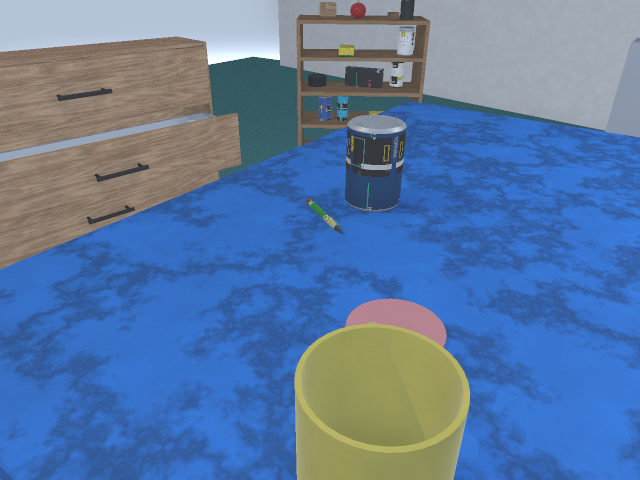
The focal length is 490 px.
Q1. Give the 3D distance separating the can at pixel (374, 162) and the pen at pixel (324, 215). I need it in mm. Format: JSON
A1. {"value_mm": 90}

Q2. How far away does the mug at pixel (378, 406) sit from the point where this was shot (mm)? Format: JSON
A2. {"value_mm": 298}

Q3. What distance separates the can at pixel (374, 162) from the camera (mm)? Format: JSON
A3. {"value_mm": 606}

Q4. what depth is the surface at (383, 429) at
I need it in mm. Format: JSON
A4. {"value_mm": 306}

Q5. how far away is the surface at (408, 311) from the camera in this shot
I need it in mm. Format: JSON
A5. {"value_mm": 450}

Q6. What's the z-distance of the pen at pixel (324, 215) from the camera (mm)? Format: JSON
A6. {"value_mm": 614}

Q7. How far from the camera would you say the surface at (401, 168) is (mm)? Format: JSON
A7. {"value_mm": 631}

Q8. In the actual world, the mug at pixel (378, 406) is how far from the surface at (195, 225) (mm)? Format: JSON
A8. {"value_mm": 379}

